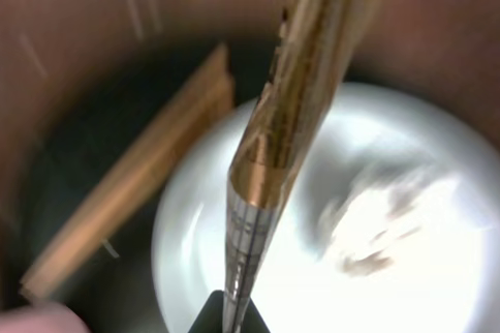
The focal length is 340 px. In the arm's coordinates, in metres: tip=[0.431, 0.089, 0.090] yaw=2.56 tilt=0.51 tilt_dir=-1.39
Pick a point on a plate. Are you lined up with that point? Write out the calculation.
Plate: at (457, 314)
Spot straight below the gripper: (288, 241)
Offset right in the picture: about 0.077 m
Offset up in the picture: about -0.028 m
Picture right, in the arm's axes = (cos(yaw), sin(yaw)) = (cos(2.56), sin(2.56)) = (-0.836, 0.549)
Picture up, in the arm's axes = (-sin(yaw), cos(yaw)) = (-0.549, -0.836)
Move = offset right * picture right + offset up * picture up = 0.077 * (-0.836, 0.549) + (-0.028) * (-0.549, -0.836) = (-0.049, 0.066) m
Target = tip + move = (0.431, 0.089) + (-0.049, 0.066) = (0.382, 0.155) m
Length of the move = sqrt((-0.049)^2 + 0.066^2) = 0.082 m
Lined up (within 0.02 m)? 0.082 >= 0.02, so no
